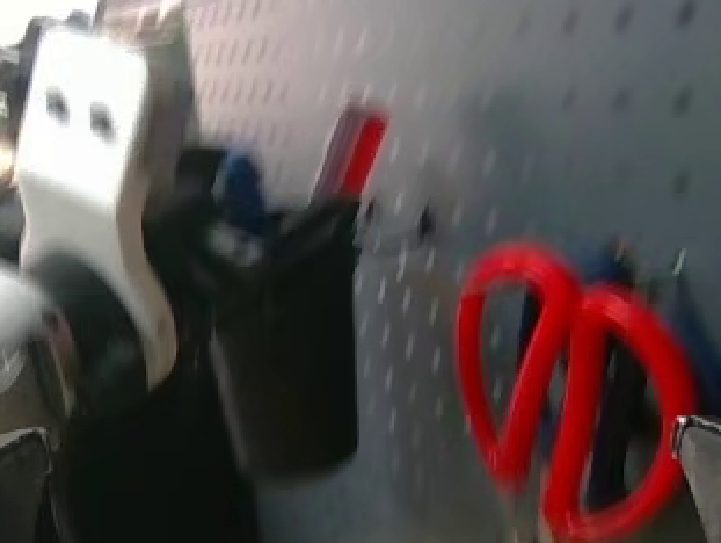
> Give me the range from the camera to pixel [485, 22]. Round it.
0.36 m
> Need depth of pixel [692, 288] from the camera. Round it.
0.28 m
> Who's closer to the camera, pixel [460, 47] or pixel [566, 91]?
Pixel [566, 91]
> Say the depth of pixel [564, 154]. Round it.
0.33 m
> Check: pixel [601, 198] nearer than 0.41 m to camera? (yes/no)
Yes
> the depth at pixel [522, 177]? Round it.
0.35 m
